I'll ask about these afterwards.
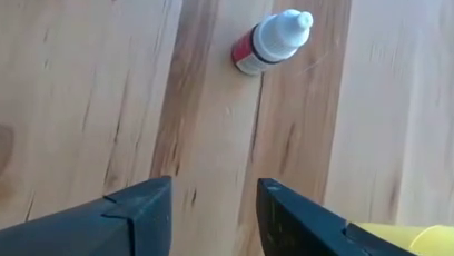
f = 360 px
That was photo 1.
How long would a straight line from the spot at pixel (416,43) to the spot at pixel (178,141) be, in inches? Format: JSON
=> {"result_in": 6}
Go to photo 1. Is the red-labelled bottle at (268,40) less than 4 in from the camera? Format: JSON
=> {"result": false}
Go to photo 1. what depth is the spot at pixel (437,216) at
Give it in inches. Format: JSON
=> {"result_in": 8}
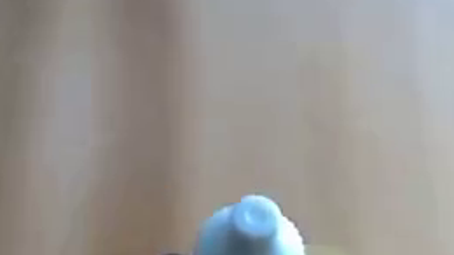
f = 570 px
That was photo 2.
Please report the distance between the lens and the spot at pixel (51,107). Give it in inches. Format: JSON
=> {"result_in": 9}
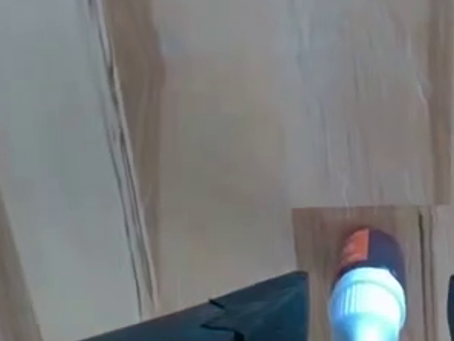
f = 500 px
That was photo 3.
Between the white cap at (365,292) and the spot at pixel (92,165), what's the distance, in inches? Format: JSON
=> {"result_in": 4}
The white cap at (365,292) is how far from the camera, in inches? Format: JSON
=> {"result_in": 4}
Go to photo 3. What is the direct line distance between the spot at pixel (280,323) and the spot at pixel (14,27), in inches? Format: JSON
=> {"result_in": 5}
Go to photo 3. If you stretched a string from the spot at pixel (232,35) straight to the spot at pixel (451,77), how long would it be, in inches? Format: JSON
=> {"result_in": 2}
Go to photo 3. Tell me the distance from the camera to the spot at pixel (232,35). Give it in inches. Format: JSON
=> {"result_in": 5}
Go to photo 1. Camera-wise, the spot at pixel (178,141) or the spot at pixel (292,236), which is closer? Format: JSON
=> {"result": "spot at pixel (292,236)"}
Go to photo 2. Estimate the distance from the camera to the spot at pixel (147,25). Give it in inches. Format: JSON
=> {"result_in": 10}
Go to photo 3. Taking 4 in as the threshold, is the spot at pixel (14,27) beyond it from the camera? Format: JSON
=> {"result": true}
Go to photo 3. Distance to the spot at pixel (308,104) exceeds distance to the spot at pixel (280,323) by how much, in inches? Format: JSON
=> {"result_in": 2}
